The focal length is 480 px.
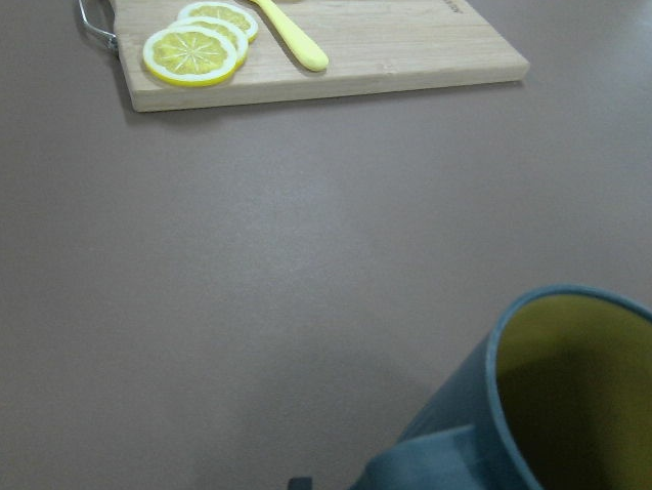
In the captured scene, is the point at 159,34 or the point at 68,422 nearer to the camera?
the point at 68,422

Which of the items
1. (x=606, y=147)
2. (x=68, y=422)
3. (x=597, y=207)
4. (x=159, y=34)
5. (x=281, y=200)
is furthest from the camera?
(x=606, y=147)

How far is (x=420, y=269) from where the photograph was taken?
269 millimetres

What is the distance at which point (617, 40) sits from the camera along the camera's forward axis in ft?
1.738

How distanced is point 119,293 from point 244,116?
0.152m

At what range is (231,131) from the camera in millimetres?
308

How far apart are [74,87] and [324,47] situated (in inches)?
6.99

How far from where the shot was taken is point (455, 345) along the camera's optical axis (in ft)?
0.794

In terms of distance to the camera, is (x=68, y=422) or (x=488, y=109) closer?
(x=68, y=422)

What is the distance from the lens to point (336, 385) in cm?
21.6

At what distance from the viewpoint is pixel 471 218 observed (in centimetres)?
30.3

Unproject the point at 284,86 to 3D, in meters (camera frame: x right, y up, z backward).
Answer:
(-0.029, 0.109, -0.327)

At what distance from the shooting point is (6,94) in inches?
11.41

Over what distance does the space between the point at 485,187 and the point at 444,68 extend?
116 mm

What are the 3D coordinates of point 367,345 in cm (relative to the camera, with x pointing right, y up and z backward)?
(2.0, -4.9, -23.2)

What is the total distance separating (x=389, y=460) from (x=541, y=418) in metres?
0.084

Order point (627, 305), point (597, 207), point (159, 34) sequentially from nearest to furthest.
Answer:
point (627, 305), point (159, 34), point (597, 207)

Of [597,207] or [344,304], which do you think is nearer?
[344,304]

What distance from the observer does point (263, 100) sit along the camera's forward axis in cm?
33.0

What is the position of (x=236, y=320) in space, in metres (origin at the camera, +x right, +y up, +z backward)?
(-0.042, -0.036, -0.227)

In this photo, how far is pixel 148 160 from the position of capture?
279 millimetres

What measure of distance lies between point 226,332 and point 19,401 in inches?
3.34

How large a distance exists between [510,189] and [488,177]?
0.016 metres
